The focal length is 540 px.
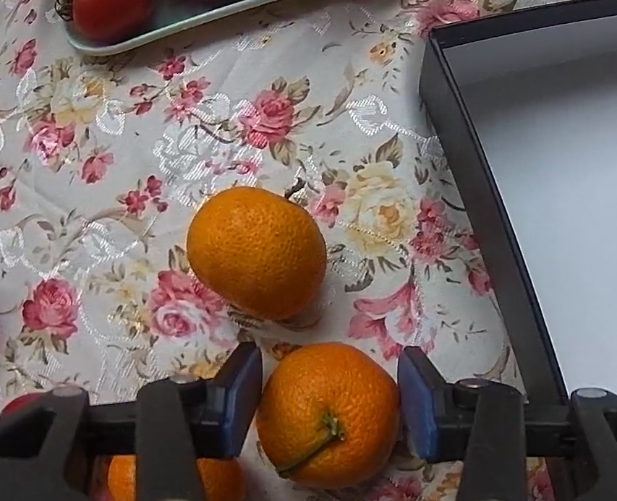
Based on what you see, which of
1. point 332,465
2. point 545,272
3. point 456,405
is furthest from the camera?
point 545,272

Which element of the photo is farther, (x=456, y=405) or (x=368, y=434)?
(x=368, y=434)

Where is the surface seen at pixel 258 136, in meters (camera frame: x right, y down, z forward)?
(-0.018, -0.042, 0.195)

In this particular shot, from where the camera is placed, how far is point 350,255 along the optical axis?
182 mm

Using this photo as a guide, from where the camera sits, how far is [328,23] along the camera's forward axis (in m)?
0.204

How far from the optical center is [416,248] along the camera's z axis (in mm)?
179

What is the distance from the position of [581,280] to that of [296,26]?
14.7 centimetres

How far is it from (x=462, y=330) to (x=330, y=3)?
14.0cm

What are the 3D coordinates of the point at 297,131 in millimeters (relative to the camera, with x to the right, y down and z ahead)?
(-4, -43, 194)

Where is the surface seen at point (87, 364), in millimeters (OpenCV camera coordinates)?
(-79, 41, 180)

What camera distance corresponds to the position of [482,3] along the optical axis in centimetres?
19.1

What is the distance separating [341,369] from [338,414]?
1.3 cm

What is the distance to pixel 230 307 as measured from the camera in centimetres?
18.1

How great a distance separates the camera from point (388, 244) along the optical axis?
0.594 ft

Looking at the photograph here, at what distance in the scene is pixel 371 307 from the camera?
0.583ft

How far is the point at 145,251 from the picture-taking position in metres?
0.188

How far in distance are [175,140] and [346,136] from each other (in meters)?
0.064

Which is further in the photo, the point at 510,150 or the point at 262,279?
the point at 510,150

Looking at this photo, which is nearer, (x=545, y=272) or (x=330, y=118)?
(x=545, y=272)

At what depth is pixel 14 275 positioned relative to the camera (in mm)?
190

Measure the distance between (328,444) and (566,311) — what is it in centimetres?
9.4

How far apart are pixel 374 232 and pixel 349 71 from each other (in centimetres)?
6.5

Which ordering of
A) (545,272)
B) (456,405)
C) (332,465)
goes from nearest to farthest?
(456,405)
(332,465)
(545,272)
